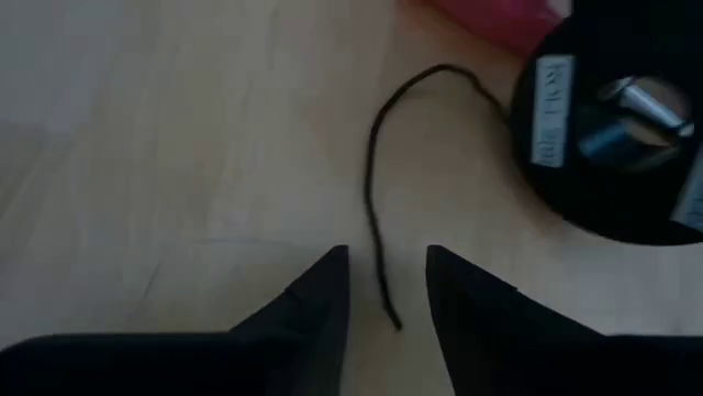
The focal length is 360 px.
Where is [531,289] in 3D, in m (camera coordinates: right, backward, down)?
(0.062, -0.123, 0.031)

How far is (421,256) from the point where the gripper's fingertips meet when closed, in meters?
0.015

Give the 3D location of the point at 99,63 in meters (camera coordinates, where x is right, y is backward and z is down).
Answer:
(-0.081, -0.113, -0.044)

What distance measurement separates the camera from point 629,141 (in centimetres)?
10.0

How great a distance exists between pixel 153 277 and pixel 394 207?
76 millimetres

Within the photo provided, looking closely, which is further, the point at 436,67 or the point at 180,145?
the point at 436,67

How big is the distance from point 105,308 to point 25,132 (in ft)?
0.188

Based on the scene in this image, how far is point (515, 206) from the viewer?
13.0cm

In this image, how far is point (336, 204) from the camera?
0.384ft

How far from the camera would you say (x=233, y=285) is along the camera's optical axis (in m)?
0.105

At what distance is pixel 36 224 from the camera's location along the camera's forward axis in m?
0.099

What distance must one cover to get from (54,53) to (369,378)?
0.459 ft

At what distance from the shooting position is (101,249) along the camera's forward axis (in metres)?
0.101

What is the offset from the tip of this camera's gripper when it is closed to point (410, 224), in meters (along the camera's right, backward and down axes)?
(0.009, -0.011, -0.010)

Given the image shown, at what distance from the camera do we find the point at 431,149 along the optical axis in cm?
12.8

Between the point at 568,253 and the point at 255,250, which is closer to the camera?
the point at 255,250

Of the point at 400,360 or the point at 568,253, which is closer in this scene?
the point at 400,360

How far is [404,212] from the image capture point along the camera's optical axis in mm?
121

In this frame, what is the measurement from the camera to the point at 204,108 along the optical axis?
11.6cm

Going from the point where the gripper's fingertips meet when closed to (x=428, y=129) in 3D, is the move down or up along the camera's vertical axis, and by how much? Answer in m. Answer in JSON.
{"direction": "up", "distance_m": 0.044}

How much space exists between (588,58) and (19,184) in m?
0.166

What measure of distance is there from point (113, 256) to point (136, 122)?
0.136 ft

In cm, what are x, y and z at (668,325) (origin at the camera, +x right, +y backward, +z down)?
(11.7, -13.1, 4.6)

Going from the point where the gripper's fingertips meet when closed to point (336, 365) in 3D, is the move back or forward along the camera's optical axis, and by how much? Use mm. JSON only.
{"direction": "back", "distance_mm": 28}
